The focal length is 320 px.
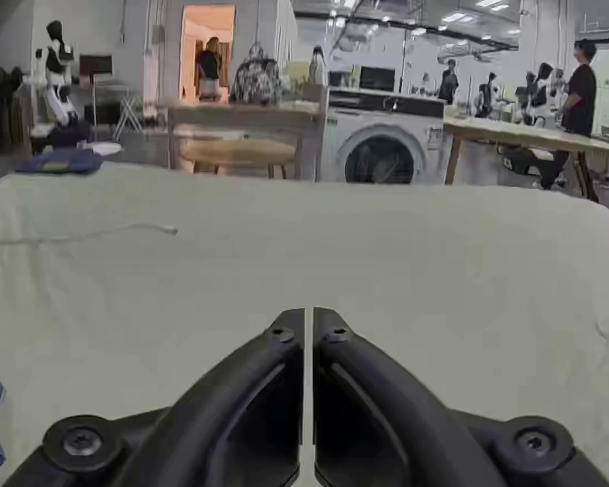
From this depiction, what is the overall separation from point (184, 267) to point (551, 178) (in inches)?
183.73

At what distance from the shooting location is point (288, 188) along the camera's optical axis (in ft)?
2.94

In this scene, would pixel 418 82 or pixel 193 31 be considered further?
pixel 418 82

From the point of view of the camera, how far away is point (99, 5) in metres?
3.82

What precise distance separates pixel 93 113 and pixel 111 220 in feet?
16.93

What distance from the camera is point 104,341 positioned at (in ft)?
1.11

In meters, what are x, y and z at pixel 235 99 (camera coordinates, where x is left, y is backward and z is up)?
(0.383, -1.603, 0.777)

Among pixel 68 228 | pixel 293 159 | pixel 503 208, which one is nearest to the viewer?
pixel 68 228

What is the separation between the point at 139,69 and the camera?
15.728 ft

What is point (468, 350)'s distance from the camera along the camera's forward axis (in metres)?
0.38

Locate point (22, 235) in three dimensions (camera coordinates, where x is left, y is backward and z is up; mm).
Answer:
(546, -471, -21)

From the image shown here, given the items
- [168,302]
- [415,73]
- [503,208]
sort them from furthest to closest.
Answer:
[415,73], [503,208], [168,302]

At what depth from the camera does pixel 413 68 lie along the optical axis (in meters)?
7.00

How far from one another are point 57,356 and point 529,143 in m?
2.00

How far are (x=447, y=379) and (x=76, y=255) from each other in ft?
1.92

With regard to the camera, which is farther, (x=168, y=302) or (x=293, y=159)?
(x=293, y=159)

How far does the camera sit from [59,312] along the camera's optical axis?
354 mm

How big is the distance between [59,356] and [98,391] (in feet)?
0.24

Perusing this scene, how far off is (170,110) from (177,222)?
1110 mm

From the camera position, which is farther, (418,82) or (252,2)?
(418,82)

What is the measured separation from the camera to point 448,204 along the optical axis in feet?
2.81

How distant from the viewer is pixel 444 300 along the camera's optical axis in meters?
0.48

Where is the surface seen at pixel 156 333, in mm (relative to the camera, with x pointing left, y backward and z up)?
(183, -371, -120)
